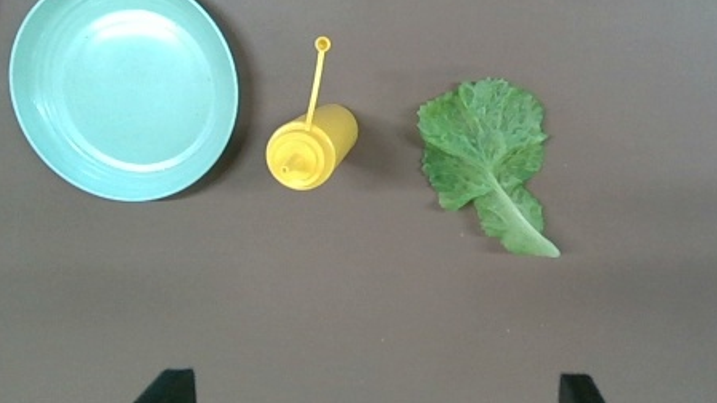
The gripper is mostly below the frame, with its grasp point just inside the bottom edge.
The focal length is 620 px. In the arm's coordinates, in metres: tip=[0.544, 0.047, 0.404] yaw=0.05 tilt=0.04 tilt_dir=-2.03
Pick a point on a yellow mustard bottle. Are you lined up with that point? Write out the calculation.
Yellow mustard bottle: pixel (310, 152)
Where the gripper would land: (416, 162)
Gap right in the image ≈ -0.066 m
Gap up in the image ≈ 0.029 m
Image right, in the arm's axes = (cos(yaw), sin(yaw)) = (cos(0.05), sin(0.05)) = (0.999, 0.050)
Image up, in the arm's axes = (-sin(yaw), cos(yaw)) = (-0.050, 0.999)
Move = gap right · image right + gap up · image up = -0.066 · (0.999, 0.050) + 0.029 · (-0.050, 0.999) = (-0.067, 0.026) m
Target = tip + move = (0.544, 0.047) + (-0.067, 0.026) = (0.477, 0.073) m
Distance to move = √((-0.067)² + 0.026²) = 0.072 m
Lined up (within 0.02 m)? 0.072 ≥ 0.02, so no
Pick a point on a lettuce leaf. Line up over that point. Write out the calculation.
Lettuce leaf: pixel (487, 162)
Where the gripper would land: (416, 162)
Gap right in the image ≈ 0.063 m
Gap up in the image ≈ 0.003 m
Image right, in the arm's axes = (cos(yaw), sin(yaw)) = (cos(0.05), sin(0.05)) = (0.999, 0.050)
Image up, in the arm's axes = (-sin(yaw), cos(yaw)) = (-0.050, 0.999)
Move = gap right · image right + gap up · image up = 0.063 · (0.999, 0.050) + 0.003 · (-0.050, 0.999) = (0.063, 0.006) m
Target = tip + move = (0.544, 0.047) + (0.063, 0.006) = (0.607, 0.053) m
Distance to move = √(0.063² + 0.006²) = 0.063 m
Already lined up (within 0.02 m)? 0.063 ≥ 0.02, so no
